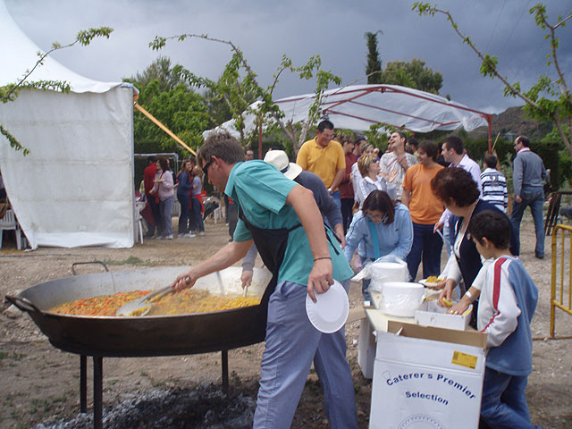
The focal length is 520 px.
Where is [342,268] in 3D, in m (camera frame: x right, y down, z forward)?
(0.29, 0.27, 2.61)

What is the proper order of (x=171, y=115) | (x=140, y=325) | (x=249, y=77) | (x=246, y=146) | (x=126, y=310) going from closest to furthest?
(x=140, y=325), (x=126, y=310), (x=249, y=77), (x=246, y=146), (x=171, y=115)

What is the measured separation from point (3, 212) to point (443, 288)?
346 inches

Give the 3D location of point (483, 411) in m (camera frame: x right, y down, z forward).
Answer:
(1.04, 1.04, 2.72)

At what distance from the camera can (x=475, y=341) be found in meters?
2.35

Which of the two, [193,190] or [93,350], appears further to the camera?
[193,190]

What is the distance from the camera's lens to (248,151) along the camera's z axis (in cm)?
1008

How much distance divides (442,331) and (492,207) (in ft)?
3.35

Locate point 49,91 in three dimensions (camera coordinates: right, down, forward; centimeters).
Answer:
(-430, -223, 940)

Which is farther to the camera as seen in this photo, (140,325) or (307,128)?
(307,128)

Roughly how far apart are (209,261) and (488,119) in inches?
367

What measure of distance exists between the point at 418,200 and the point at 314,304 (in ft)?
11.9

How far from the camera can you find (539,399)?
11.6 feet

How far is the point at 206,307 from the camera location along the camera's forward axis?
127 inches

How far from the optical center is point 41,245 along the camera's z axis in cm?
962

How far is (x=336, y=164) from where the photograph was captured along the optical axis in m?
6.92

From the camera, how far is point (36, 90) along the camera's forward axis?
9367 millimetres

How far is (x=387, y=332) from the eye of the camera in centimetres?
248

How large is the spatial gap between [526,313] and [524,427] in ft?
1.95

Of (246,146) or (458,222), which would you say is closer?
(458,222)

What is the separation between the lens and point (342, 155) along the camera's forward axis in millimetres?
6973

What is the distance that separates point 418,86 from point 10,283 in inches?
1556

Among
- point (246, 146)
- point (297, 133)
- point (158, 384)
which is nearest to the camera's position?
point (158, 384)
